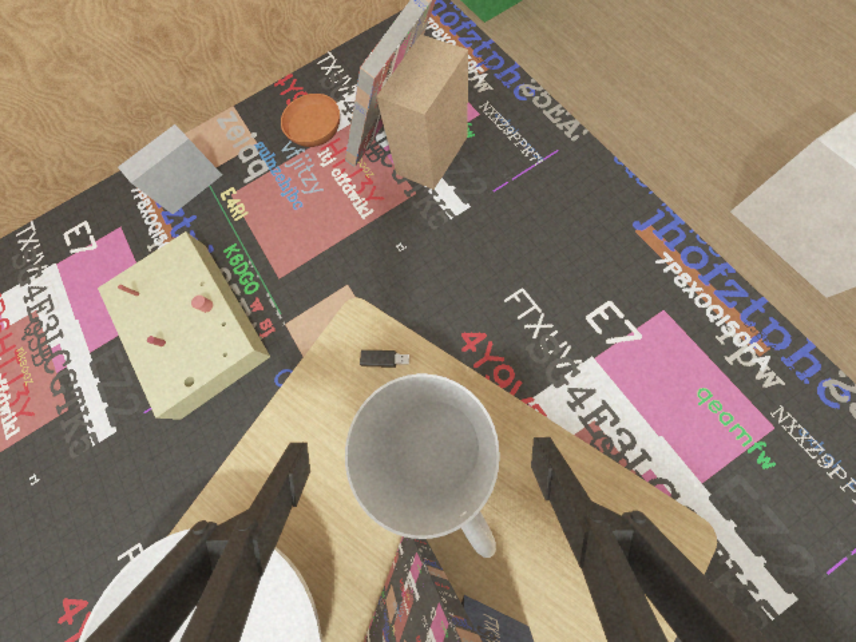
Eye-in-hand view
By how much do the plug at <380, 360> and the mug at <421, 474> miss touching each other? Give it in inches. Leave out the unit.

1.3

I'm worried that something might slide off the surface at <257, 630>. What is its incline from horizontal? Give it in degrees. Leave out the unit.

0

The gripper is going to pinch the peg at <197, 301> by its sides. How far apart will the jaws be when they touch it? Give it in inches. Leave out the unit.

0.5

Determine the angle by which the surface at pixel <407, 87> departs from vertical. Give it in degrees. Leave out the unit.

90

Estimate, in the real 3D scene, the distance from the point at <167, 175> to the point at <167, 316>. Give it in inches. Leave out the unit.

5.7

